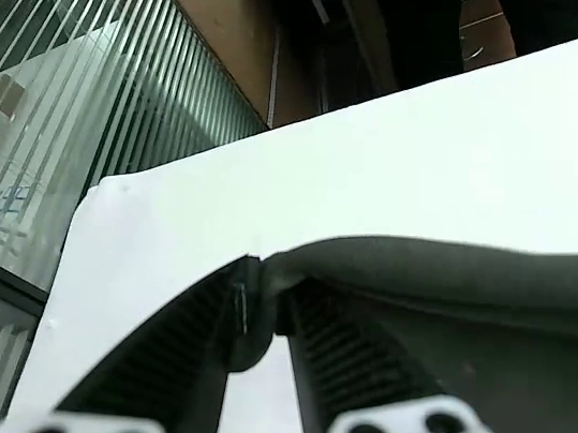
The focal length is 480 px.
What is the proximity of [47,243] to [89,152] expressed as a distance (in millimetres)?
187

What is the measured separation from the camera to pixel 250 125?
1.412 metres

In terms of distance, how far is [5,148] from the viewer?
0.690 meters

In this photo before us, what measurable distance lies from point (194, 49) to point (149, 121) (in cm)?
31.8

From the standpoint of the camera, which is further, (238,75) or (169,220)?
(238,75)

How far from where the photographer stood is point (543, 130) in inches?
18.47

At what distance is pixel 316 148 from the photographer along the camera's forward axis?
591 mm

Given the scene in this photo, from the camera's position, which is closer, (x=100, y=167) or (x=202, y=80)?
(x=100, y=167)

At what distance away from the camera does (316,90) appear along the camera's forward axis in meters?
1.874

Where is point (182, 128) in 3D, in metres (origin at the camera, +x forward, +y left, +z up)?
(1.096, 0.242, 0.202)

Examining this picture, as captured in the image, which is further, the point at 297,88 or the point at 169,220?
the point at 297,88

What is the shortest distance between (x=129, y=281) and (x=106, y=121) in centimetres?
40.7

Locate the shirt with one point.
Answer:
[459,297]

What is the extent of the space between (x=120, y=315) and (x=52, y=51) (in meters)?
0.502

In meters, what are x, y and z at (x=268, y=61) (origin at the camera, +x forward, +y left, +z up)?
(1.609, 0.068, 0.520)

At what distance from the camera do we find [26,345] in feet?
2.080

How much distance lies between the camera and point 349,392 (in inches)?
3.38

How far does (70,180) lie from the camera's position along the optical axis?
2.545 feet
